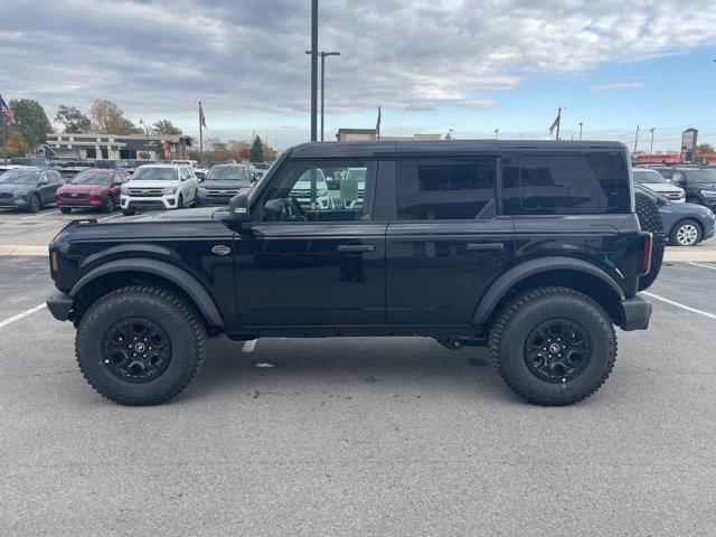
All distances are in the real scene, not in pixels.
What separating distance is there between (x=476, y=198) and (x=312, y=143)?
1284mm

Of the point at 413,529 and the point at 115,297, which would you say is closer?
the point at 413,529

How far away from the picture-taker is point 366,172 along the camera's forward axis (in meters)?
4.13

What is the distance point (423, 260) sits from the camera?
4.05 m

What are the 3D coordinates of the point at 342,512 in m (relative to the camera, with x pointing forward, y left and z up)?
(2.83, 0.08, -1.24)

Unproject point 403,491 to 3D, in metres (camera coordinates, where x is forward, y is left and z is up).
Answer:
(3.02, -0.25, -1.21)

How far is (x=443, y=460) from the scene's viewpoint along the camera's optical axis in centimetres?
336

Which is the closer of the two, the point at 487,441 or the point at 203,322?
the point at 487,441

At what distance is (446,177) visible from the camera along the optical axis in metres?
4.13

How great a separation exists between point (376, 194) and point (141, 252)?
5.81 ft

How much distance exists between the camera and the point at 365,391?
446cm

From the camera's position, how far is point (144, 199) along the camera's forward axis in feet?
55.9

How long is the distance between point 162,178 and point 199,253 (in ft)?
50.4

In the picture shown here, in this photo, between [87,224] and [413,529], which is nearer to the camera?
[413,529]

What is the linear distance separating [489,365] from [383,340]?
1.18 metres

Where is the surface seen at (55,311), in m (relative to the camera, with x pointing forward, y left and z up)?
(4.11, 2.23, -0.32)

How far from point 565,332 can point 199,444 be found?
270cm

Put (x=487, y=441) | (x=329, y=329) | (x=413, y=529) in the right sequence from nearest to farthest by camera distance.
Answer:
(x=413, y=529), (x=487, y=441), (x=329, y=329)

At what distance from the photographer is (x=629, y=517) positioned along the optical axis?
9.20ft

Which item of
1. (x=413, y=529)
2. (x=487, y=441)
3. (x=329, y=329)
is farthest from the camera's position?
(x=329, y=329)

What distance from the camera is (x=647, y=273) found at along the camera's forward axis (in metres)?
4.41

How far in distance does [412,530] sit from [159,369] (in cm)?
229

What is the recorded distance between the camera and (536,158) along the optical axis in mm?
4117
